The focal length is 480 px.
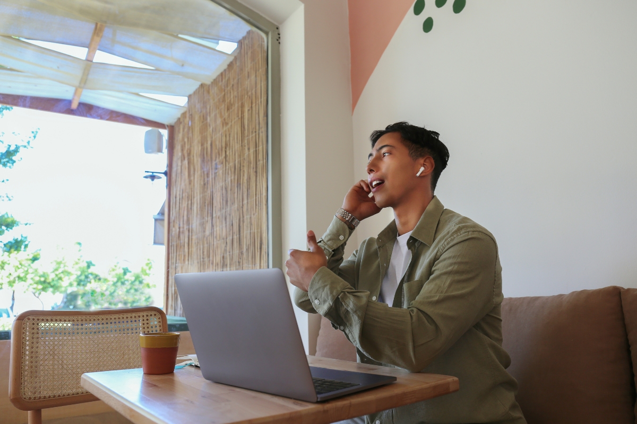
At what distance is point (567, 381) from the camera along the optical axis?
121cm

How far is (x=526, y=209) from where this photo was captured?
1.67 m

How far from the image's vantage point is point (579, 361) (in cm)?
121

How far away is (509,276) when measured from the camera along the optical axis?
170 cm

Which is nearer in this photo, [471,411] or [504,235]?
[471,411]

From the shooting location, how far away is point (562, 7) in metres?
1.63

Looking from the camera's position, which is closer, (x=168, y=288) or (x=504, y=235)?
(x=504, y=235)

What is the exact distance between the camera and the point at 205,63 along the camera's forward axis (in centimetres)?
246

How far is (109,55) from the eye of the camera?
212 cm

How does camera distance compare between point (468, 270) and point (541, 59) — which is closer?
point (468, 270)

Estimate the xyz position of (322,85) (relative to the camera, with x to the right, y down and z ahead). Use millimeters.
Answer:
(20, -643, 2438)

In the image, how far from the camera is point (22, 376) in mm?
1299

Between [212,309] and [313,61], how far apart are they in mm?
1816

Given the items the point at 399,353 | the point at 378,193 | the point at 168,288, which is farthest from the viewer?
the point at 168,288

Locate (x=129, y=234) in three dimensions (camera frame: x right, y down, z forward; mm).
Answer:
(-822, 98, 2084)

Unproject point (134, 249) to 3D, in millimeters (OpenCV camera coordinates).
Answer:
(-806, 166, 2102)

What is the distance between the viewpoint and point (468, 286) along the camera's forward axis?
102 cm

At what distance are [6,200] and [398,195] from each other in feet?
4.68

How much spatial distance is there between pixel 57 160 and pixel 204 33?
3.26 ft

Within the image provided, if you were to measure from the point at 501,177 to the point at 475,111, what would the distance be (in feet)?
1.00

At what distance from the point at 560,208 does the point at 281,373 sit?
1201mm

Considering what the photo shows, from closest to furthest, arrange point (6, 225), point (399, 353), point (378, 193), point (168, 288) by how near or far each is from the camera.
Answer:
point (399, 353) → point (378, 193) → point (6, 225) → point (168, 288)

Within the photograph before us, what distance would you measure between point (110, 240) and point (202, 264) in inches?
19.7
